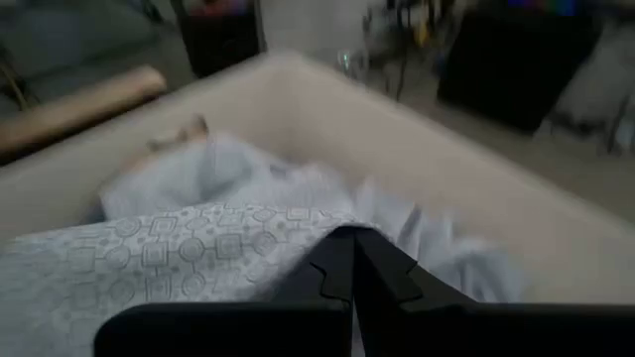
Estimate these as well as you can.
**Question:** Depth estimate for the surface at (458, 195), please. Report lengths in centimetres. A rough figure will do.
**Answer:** 27 cm.

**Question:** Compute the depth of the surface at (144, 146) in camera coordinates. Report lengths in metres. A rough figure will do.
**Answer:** The surface at (144, 146) sits about 0.29 m away.

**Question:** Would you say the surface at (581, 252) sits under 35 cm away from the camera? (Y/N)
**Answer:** Y

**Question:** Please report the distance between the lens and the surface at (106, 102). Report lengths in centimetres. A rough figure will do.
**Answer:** Maybe 64 cm.

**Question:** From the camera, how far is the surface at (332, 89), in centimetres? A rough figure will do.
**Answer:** Approximately 31 cm.

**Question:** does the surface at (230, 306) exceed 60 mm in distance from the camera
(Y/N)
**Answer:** N

